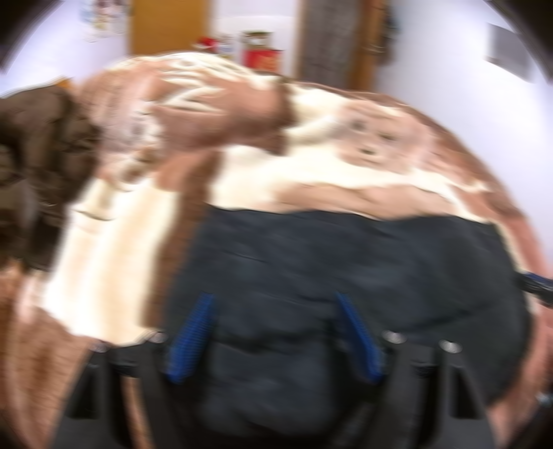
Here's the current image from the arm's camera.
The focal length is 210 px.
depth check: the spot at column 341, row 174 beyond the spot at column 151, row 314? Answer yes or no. yes
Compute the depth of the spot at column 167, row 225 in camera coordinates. 28.0 centimeters
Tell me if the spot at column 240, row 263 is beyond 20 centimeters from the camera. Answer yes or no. no
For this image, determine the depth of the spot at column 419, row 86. 122.4 centimeters
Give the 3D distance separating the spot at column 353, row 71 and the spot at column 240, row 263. 291.8 centimeters
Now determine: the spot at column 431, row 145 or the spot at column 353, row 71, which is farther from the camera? the spot at column 353, row 71
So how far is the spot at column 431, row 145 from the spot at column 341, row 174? 48.3 centimeters
